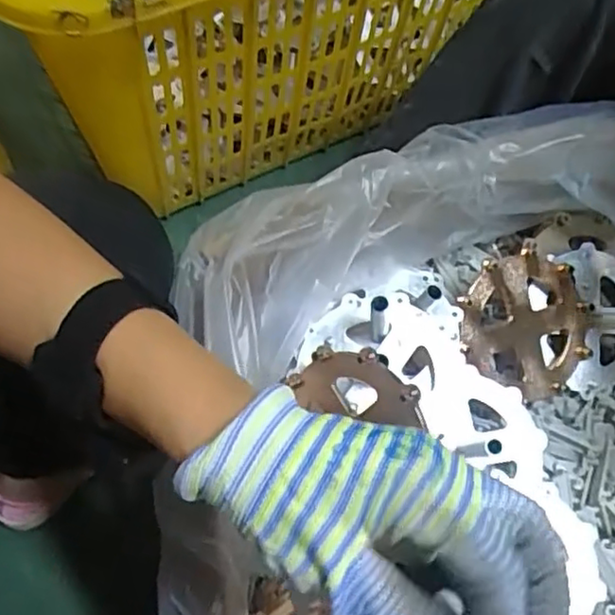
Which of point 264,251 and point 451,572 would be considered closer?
point 451,572

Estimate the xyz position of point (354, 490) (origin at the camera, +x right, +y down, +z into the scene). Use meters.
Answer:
(0.015, 0.059, 0.210)

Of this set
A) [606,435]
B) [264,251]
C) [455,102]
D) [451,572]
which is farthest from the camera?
[455,102]

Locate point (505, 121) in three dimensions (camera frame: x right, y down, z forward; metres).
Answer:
(0.164, -0.154, 0.540)

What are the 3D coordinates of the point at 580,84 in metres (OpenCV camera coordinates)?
(0.243, -0.198, 0.579)

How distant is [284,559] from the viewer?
8.55 inches

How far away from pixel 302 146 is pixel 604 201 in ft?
1.534

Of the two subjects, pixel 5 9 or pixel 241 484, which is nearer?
pixel 241 484

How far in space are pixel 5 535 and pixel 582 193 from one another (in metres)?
0.665

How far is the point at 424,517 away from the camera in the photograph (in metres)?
0.207

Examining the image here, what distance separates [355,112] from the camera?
940 millimetres

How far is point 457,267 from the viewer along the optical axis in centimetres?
65.8

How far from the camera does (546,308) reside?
0.583 meters

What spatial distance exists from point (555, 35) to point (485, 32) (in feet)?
0.234

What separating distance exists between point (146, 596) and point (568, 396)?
0.464 m

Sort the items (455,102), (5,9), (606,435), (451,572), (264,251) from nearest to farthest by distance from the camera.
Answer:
(451,572)
(264,251)
(5,9)
(606,435)
(455,102)

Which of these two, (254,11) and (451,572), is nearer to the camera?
(451,572)

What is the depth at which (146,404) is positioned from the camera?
24.6 centimetres

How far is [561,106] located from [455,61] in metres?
0.139

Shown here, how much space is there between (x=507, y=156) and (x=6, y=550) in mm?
625

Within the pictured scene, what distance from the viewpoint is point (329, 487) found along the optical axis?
215mm

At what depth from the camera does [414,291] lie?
563 millimetres

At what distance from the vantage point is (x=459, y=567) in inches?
8.07
